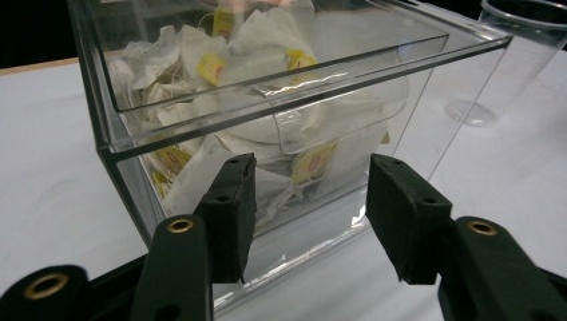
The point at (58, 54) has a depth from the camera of 140.7 cm.
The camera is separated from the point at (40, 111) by 24.7 cm.
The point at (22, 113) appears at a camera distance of 24.4 cm.
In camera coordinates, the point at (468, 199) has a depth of 20.4 cm.
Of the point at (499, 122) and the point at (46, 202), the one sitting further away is the point at (499, 122).
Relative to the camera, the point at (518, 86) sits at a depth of 23.7 cm.
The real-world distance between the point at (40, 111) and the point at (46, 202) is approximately 11.1 cm.
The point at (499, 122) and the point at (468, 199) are 12.3 cm apart.
